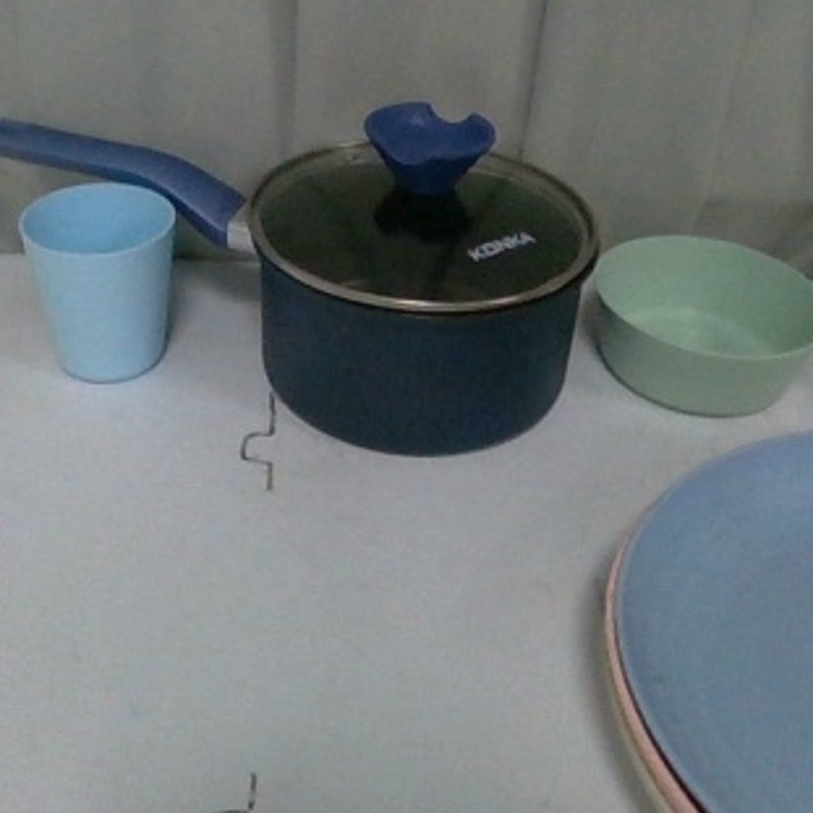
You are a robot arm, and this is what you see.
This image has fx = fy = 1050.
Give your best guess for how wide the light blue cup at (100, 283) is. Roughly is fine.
Width-wise, the light blue cup at (100, 283) comes in at 65 mm.
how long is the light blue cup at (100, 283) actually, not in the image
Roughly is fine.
The true length of the light blue cup at (100, 283), not its pixel size, is 103 mm.
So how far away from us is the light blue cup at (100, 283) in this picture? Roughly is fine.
In camera coordinates, the light blue cup at (100, 283) has a depth of 503 mm.
